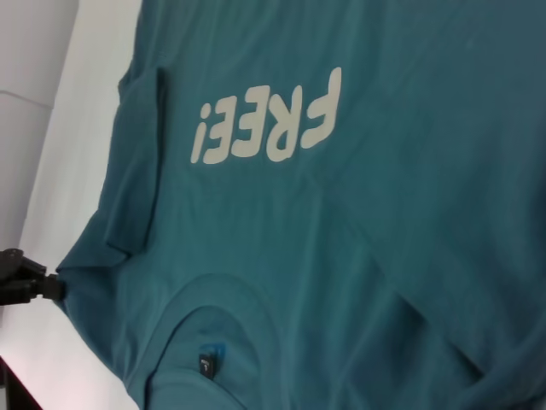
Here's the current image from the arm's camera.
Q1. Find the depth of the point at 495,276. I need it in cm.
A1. 21.9cm

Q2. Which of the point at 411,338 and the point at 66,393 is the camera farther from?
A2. the point at 66,393

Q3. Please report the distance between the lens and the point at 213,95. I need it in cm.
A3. 44.6cm

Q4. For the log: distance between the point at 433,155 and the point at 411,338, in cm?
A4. 8.9cm

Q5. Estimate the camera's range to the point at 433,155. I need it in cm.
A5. 25.7cm

